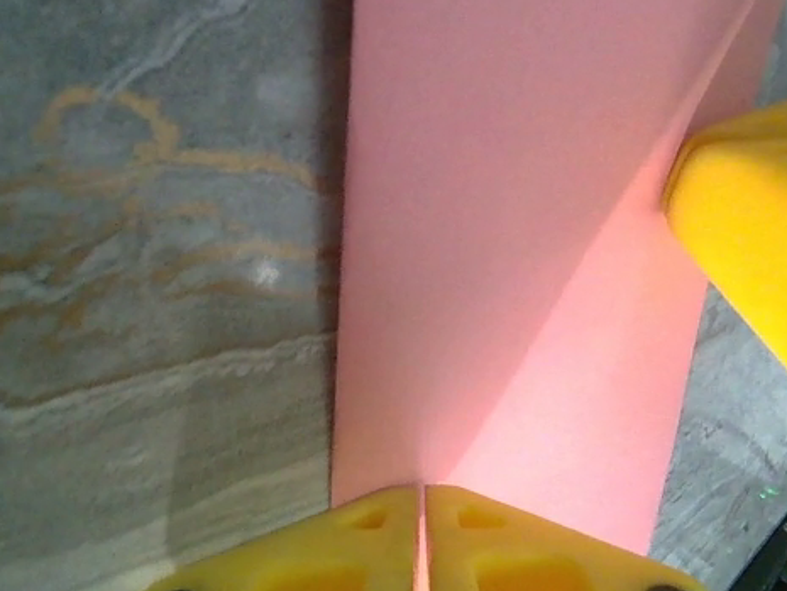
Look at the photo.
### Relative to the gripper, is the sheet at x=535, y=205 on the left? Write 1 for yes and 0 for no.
0

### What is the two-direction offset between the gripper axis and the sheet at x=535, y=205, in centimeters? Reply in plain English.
To center the sheet at x=535, y=205 on the tool axis, the gripper moves 1.5 cm to the right and 4.2 cm up.

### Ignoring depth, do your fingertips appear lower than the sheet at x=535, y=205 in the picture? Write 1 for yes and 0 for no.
1.

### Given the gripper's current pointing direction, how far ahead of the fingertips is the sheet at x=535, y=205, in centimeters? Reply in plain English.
To be level with the sheet at x=535, y=205, the gripper must still advance 1.4 cm.

